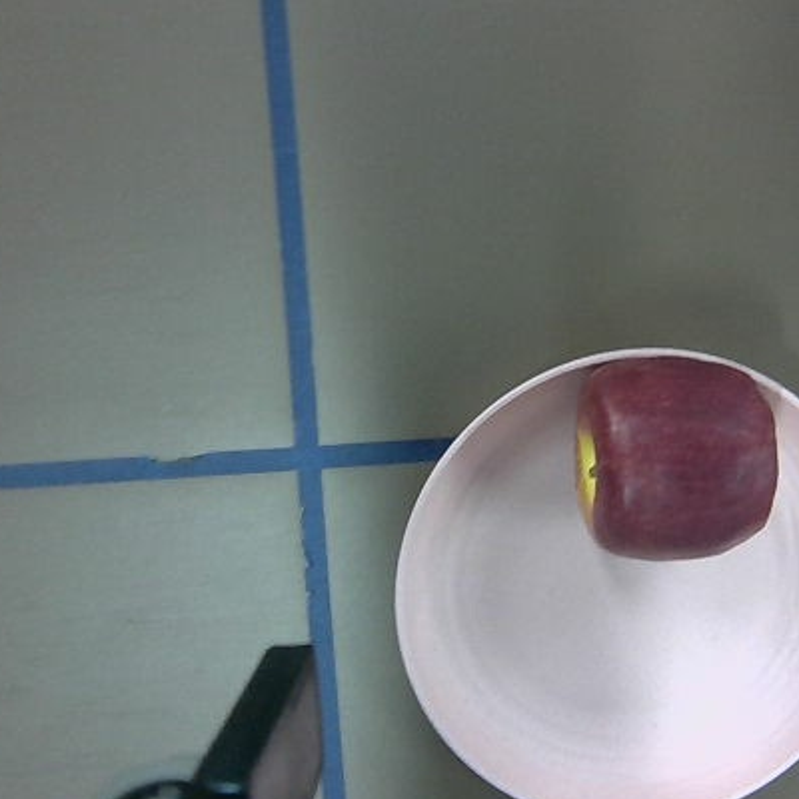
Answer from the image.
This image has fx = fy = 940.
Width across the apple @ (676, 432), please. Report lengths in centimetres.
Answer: 7.4 centimetres.
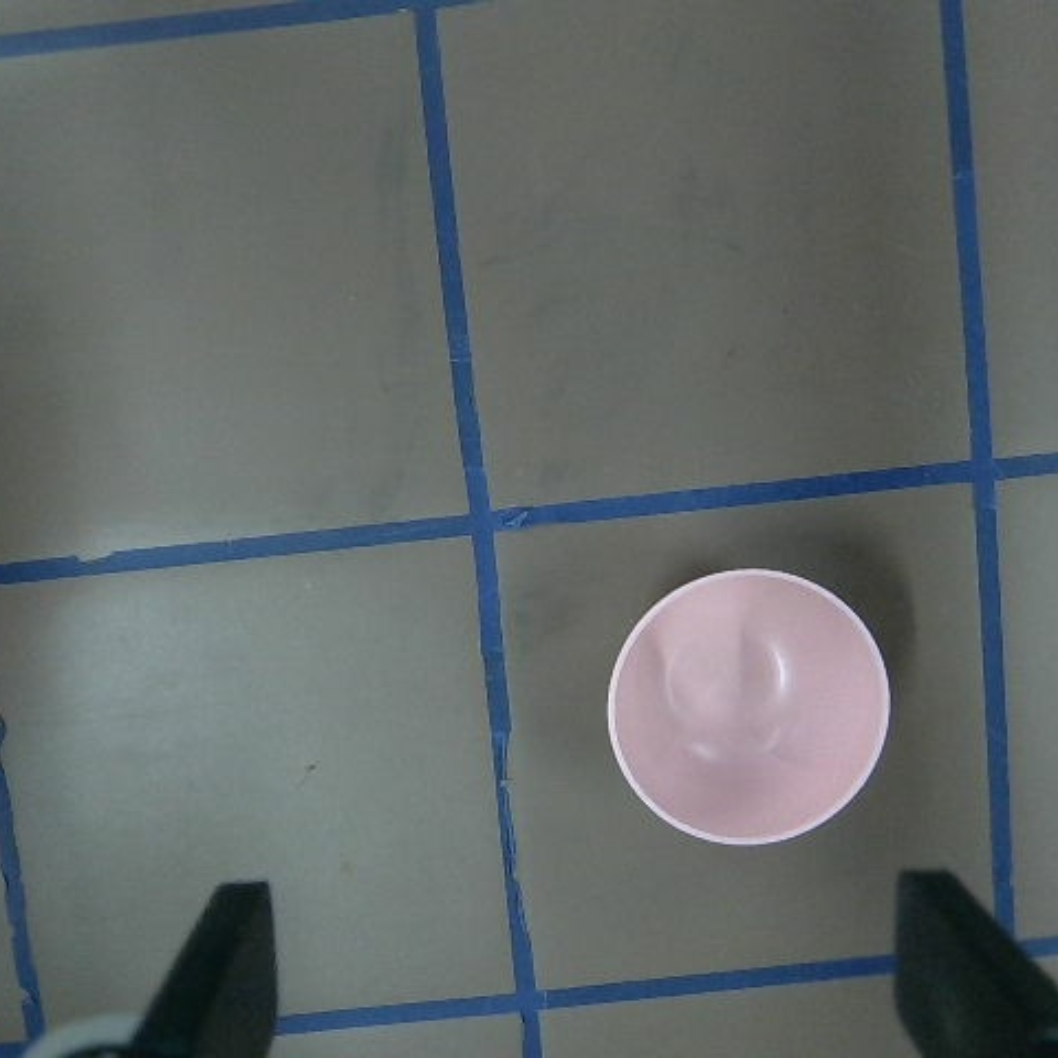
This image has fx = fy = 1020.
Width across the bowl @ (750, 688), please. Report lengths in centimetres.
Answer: 12.1 centimetres.
